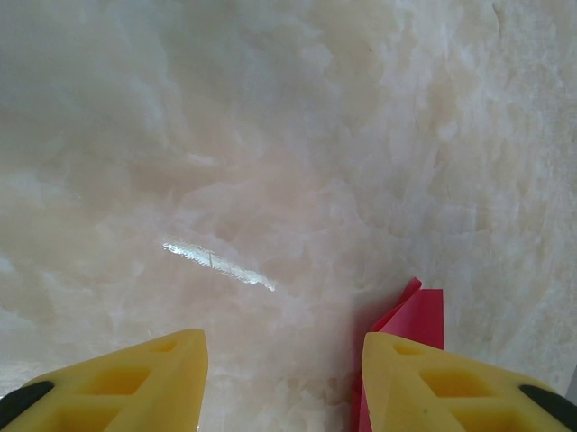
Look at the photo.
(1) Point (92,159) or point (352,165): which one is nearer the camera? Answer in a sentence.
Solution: Point (92,159) is nearer the lens.
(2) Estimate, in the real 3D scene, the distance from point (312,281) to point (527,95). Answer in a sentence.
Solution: They're about 11.3 inches apart.
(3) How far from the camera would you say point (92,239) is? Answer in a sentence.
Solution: It's about 5.6 inches away.
